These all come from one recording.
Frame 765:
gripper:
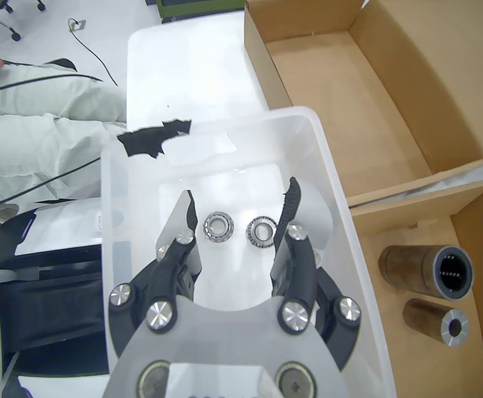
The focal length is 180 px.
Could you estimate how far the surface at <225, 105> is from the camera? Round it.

11 inches

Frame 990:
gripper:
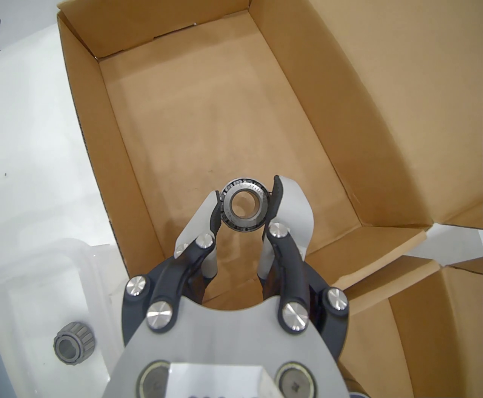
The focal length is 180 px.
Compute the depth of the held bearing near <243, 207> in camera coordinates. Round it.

7 inches

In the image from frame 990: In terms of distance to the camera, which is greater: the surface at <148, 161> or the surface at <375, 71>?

The surface at <148, 161>

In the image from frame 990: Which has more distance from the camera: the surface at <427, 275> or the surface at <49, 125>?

The surface at <49, 125>

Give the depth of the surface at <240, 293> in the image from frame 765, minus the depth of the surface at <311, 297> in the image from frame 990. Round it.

5 inches

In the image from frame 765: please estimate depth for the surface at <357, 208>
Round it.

6 inches

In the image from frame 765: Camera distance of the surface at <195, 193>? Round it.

9 inches

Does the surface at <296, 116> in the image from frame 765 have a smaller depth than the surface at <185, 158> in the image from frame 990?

Yes

